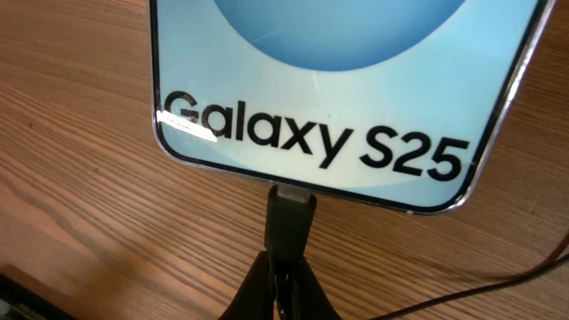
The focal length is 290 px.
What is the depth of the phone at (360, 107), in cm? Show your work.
Real span ≈ 7.2 cm
Endpoints: (153, 107), (507, 107)
Span in the image = 507 - 153 = 354 px
Distance = focal length * real span / span in the image = 290 * 7.2 / 354 = 5.9 cm
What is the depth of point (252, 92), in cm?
6.1
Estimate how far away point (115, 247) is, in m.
0.310
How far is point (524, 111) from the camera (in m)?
0.203
